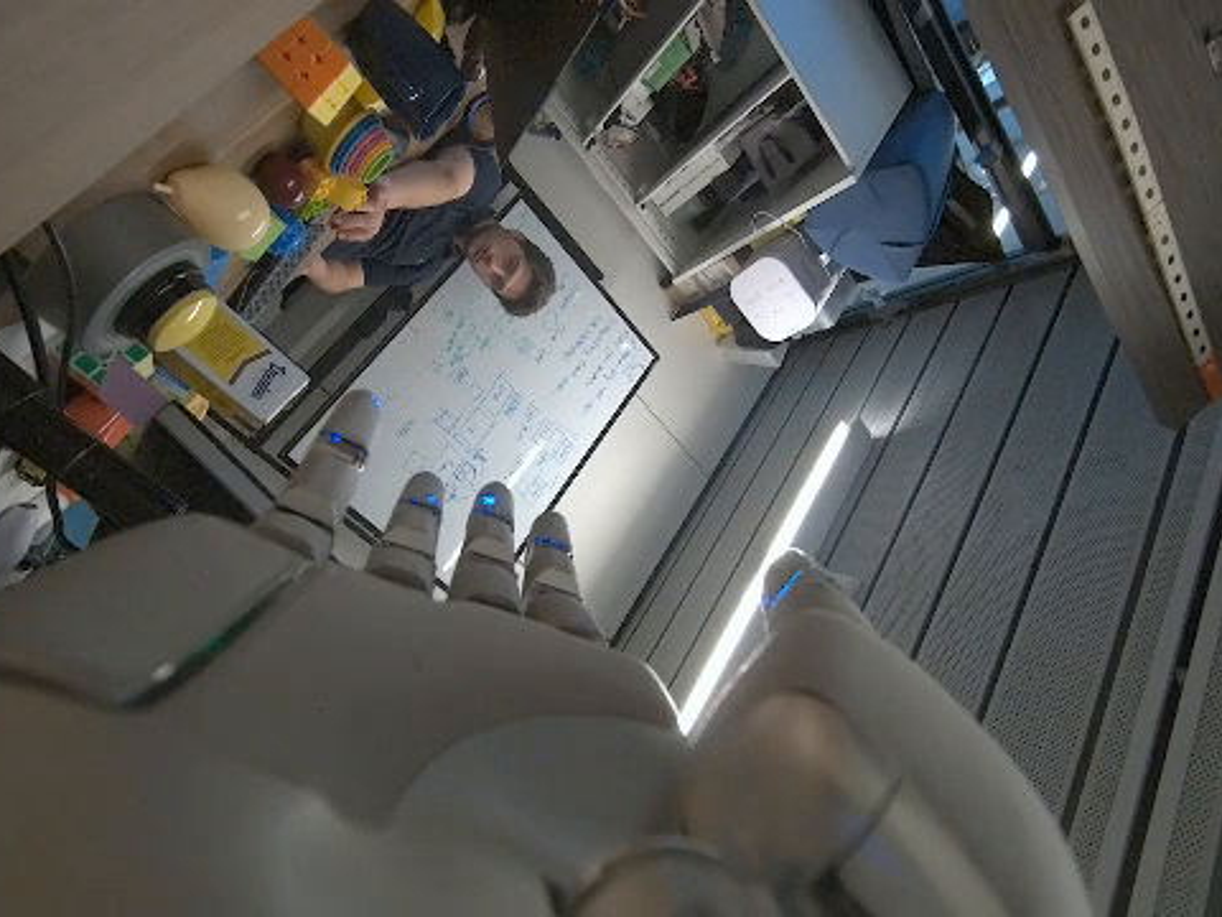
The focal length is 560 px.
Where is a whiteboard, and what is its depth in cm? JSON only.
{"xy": [505, 390], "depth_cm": 195.4}
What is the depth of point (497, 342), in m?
1.938
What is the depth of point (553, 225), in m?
2.017
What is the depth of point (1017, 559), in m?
1.431
